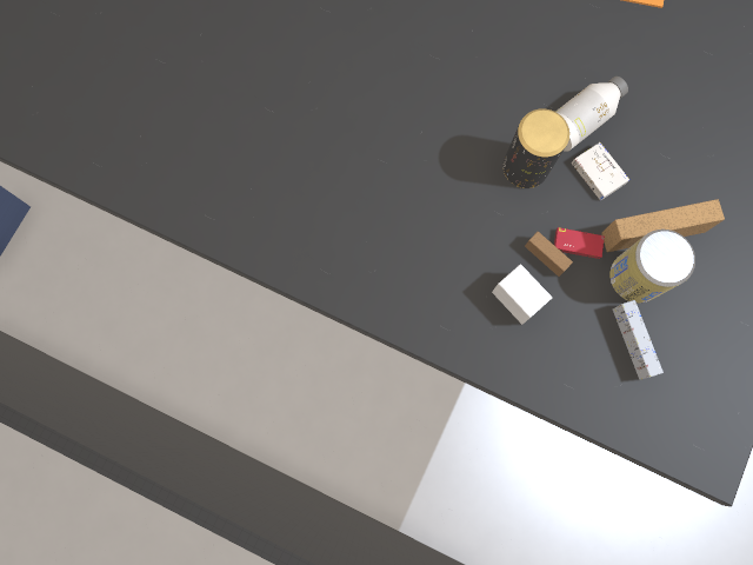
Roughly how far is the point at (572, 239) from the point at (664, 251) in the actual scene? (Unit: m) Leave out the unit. 0.137
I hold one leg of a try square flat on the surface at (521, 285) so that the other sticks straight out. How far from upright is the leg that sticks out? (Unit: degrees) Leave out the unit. 0
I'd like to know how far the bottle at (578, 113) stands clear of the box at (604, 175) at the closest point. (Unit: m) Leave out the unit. 0.013
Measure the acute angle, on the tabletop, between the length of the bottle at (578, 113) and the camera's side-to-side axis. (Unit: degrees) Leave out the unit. 39
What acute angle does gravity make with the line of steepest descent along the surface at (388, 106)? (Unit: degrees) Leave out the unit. 90
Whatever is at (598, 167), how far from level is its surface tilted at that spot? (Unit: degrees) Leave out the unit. 0
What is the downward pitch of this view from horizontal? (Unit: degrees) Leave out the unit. 77
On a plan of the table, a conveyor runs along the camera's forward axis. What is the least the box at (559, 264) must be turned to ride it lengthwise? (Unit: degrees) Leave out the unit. 46
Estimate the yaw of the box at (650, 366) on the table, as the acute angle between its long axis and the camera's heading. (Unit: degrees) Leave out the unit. 17
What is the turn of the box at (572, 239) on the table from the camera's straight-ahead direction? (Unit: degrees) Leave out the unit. 79
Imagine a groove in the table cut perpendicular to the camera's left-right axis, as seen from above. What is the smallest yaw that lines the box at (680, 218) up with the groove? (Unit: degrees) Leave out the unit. 78
